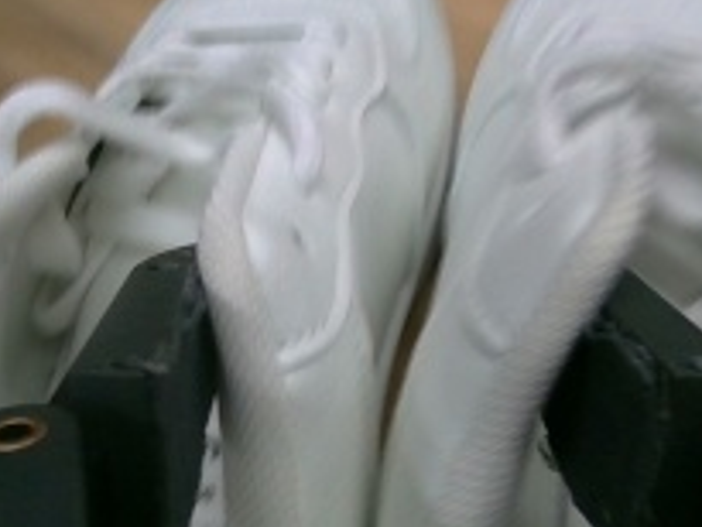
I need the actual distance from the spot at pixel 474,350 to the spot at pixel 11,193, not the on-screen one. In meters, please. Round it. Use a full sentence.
The vector from the spot at pixel 474,350 to the spot at pixel 11,193 has a length of 0.07 m.
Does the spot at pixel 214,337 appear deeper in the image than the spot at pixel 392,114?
no
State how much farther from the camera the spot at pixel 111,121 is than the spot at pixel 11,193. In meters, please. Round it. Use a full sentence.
With the spot at pixel 11,193 set to zero depth, the spot at pixel 111,121 sits at 0.03 m.
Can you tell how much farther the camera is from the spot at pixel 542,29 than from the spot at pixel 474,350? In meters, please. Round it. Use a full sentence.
The difference in camera distance, the spot at pixel 542,29 minus the spot at pixel 474,350, is 0.09 m.
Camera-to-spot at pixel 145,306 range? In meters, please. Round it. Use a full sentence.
The distance from the camera to the spot at pixel 145,306 is 0.08 m.
